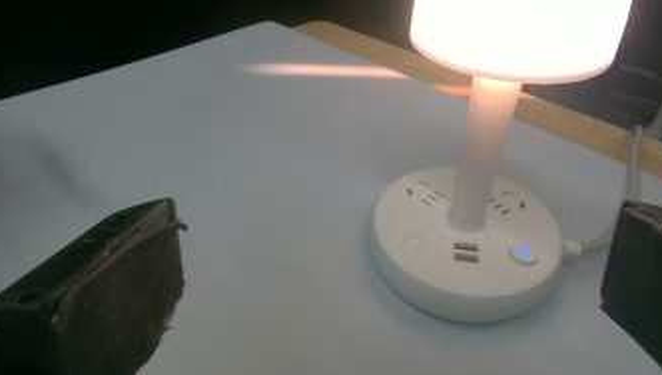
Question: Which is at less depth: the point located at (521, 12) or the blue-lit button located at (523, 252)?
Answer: That would be the point located at (521, 12).

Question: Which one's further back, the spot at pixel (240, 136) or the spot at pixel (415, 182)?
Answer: The spot at pixel (240, 136).

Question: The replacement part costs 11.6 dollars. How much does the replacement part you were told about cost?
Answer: The replacement part costs 11.6 dollars.

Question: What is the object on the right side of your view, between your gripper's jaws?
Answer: It is a white lamp with power outlets and USB ports in its base.

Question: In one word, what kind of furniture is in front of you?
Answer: Table

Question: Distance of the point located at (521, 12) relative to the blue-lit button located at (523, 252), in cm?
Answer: Estimated: 13.7 centimetres.

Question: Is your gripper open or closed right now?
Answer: It is open.

